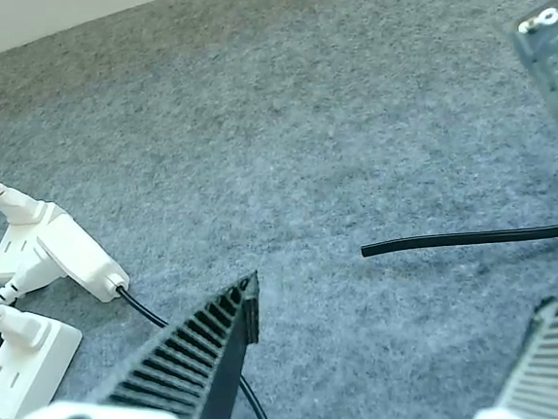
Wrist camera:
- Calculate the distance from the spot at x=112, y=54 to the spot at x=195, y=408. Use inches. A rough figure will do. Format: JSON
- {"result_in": 14}
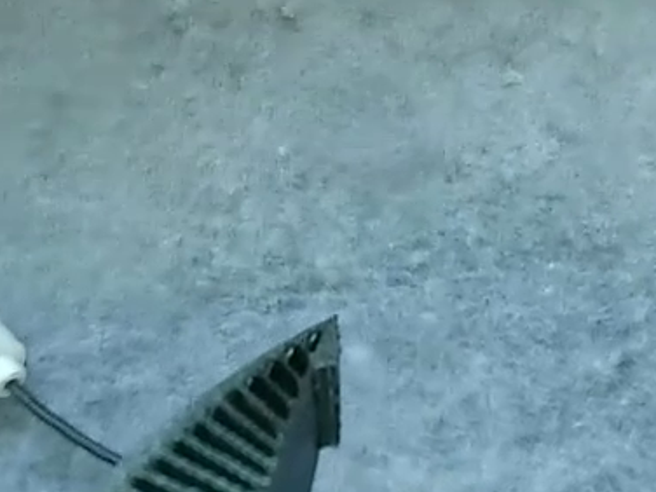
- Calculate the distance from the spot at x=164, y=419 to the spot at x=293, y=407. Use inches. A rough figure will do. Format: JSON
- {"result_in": 5}
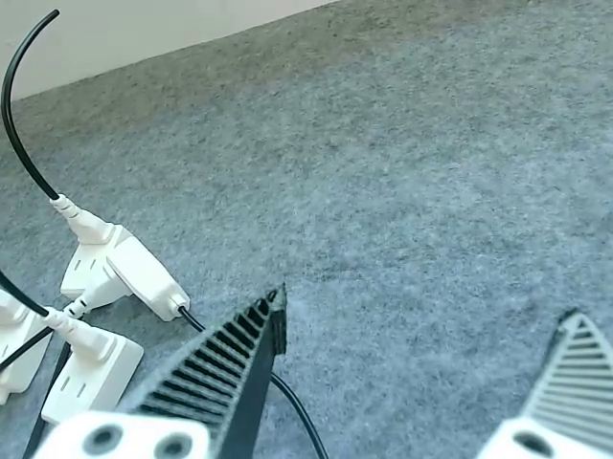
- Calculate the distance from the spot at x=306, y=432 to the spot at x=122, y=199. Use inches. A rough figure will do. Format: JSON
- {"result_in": 9}
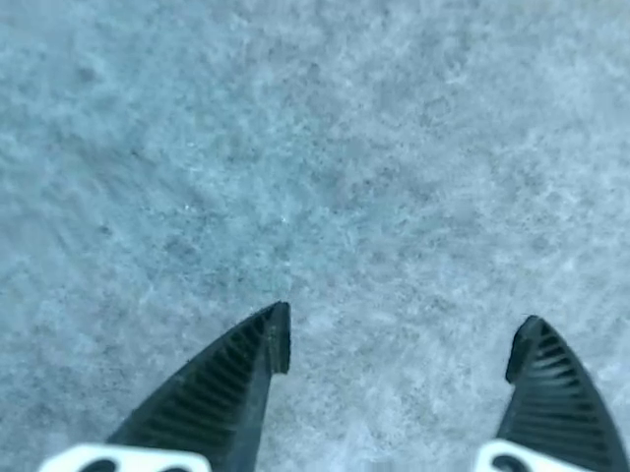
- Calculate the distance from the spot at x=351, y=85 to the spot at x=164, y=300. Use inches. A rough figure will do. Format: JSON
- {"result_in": 3}
